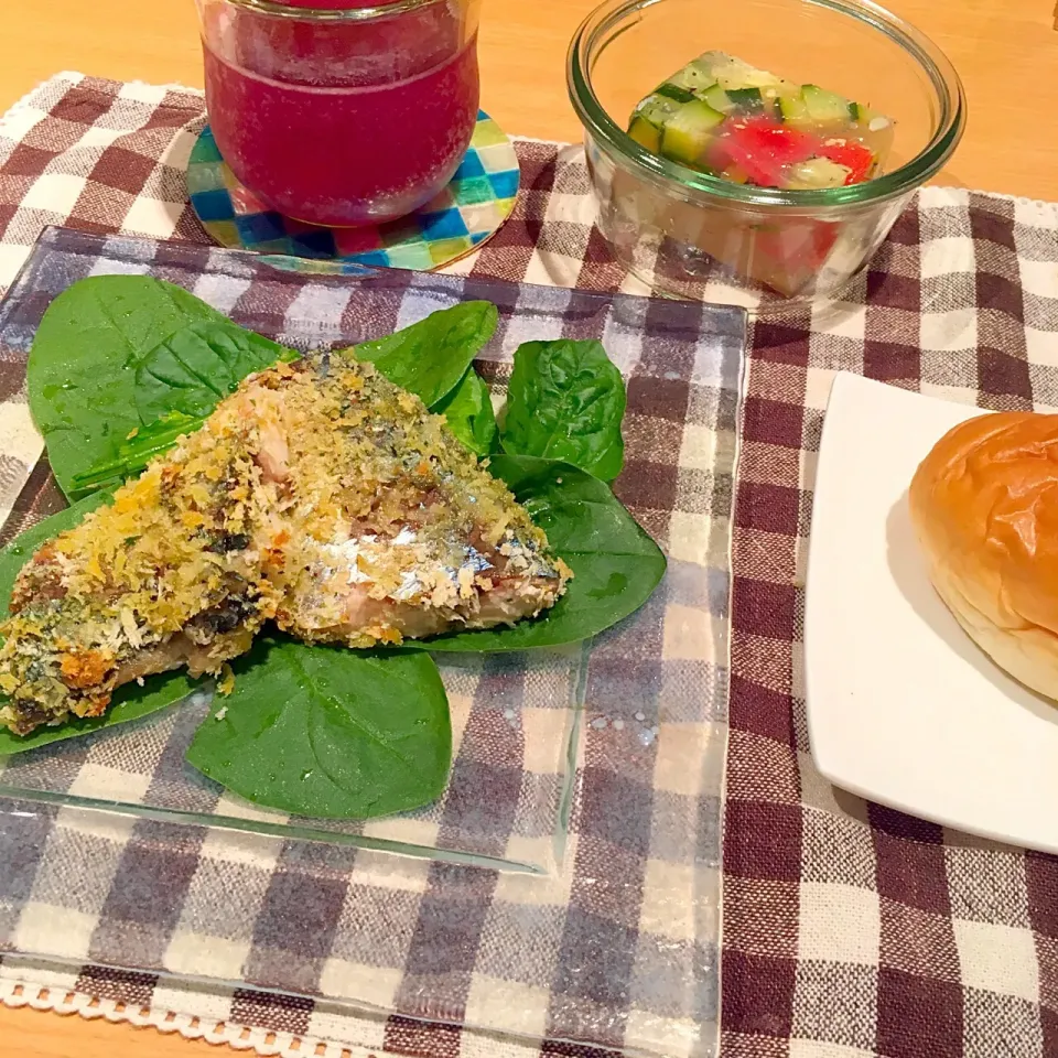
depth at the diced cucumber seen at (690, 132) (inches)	17.3
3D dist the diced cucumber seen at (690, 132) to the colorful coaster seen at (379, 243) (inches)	4.0
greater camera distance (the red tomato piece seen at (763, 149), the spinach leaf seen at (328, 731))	red tomato piece
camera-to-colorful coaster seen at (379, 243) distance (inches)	18.4
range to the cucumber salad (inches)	17.5
